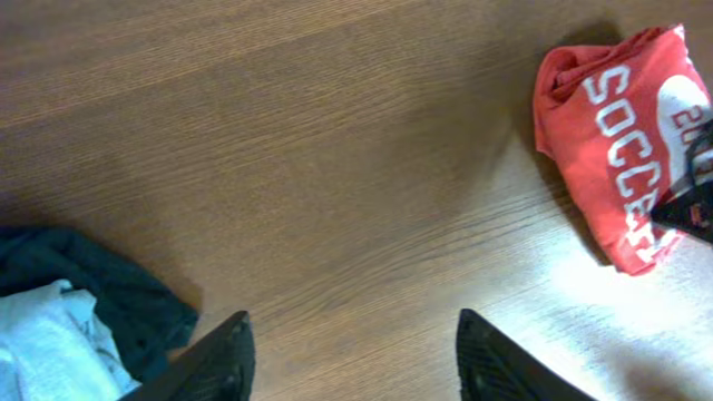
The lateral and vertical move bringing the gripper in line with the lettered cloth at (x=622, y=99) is 10.6 inches to the right and 0.2 inches up.
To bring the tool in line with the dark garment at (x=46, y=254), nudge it left.
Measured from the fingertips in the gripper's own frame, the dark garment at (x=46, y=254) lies 9.7 inches to the left, 3.6 inches down and 6.5 inches forward.
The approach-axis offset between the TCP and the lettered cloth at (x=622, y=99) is 11.9 inches.
